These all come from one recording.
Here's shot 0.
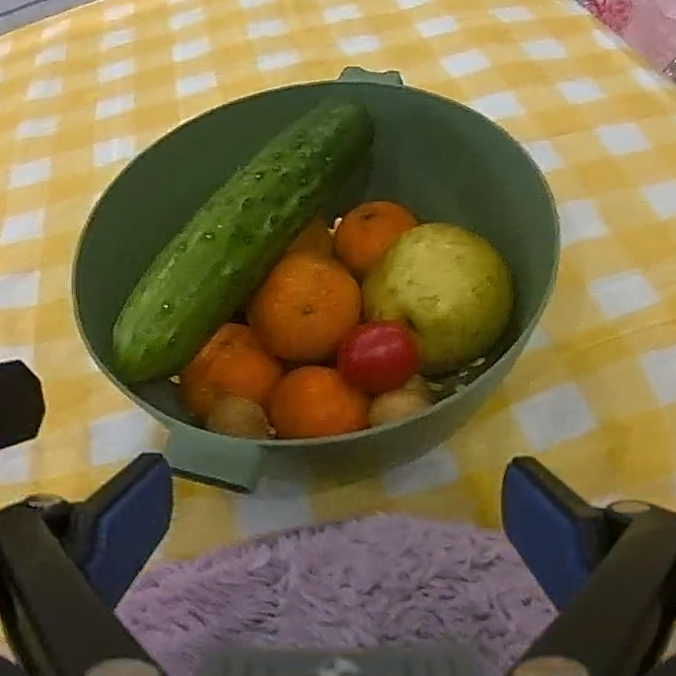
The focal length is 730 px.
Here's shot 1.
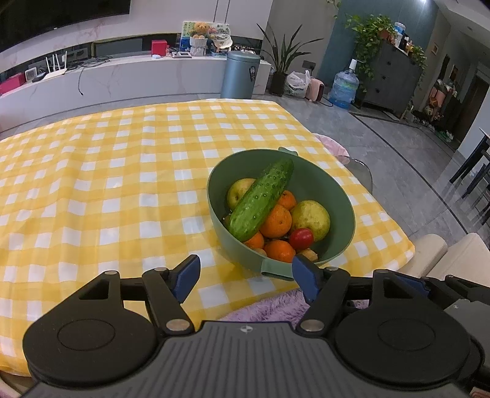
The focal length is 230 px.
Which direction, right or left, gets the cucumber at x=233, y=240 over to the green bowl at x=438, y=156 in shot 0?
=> right
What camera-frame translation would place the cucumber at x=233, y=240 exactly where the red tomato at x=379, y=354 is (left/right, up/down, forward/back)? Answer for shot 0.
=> 2.1 inches right, 1.6 inches down and 0.2 inches forward
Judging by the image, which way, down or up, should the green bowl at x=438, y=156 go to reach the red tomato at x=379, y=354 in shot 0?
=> down
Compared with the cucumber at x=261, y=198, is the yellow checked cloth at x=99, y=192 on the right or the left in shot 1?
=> left
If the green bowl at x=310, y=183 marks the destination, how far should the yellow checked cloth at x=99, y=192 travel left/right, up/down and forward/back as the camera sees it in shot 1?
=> 13.4 inches right, 0.5 inches up and 1.0 inches forward
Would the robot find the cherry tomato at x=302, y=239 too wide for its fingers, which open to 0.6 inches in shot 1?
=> yes
